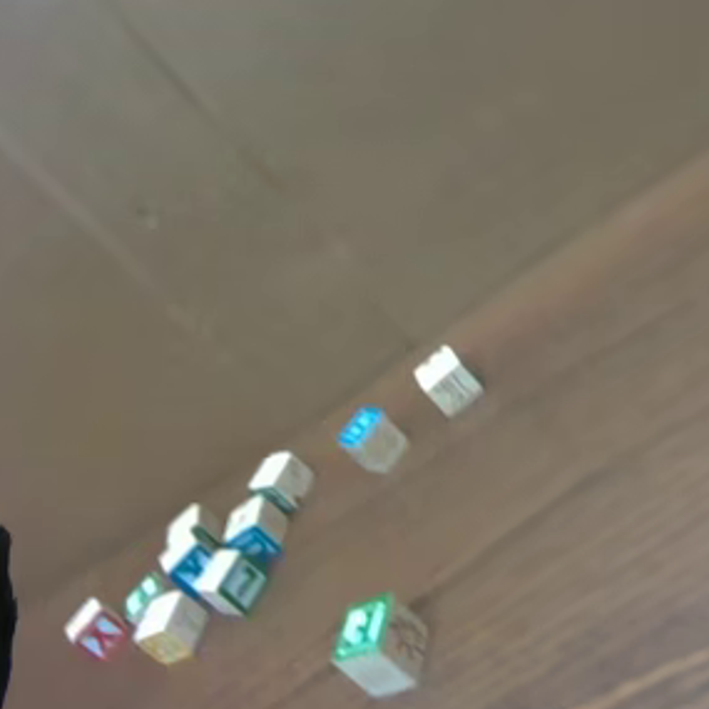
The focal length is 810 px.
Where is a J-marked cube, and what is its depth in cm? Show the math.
Position in the image: (371, 439)
Edges: (350, 417), (394, 461)
Size in pixels = √((394 - 350)² + (461 - 417)²) = 62 px
Real size ≈ 4.2 cm
Distance = focal length · real size / size in pixels = 810 · 4.2 / 62 = 54.9 cm
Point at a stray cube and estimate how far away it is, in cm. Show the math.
Position in the image: (444, 376)
Edges: (428, 358), (466, 404)
Size in pixels = √((466 - 428)² + (404 - 358)²) = 60 px
Real size ≈ 4.1 cm
Distance = focal length · real size / size in pixels = 810 · 4.1 / 60 = 55.3 cm
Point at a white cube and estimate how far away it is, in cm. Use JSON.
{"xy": [282, 481], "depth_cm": 58.1}
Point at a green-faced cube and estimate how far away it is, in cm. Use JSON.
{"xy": [232, 580], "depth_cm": 51.8}
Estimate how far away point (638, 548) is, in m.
0.347
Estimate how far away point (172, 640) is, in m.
0.521
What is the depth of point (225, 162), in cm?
60.8
